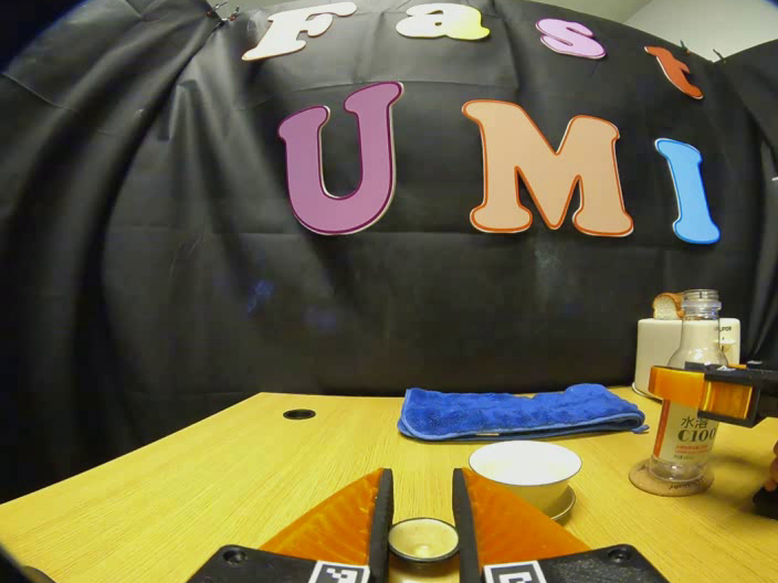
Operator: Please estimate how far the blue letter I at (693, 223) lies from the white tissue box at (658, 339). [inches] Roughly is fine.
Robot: 13 inches.
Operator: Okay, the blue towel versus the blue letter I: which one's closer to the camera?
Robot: The blue towel.
